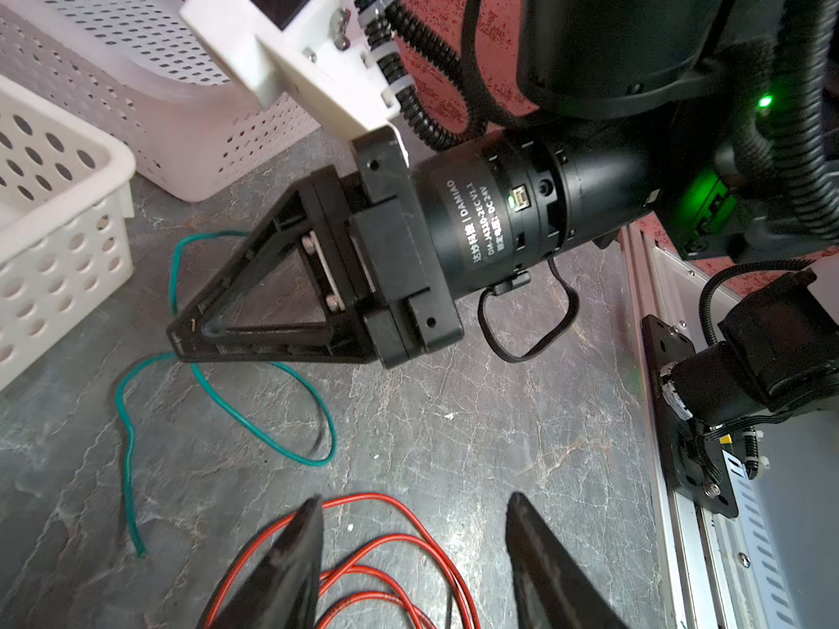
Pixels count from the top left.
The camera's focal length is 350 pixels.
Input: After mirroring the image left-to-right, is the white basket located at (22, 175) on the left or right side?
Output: Right.
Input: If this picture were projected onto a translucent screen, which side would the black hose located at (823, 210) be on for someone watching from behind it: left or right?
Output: Left.
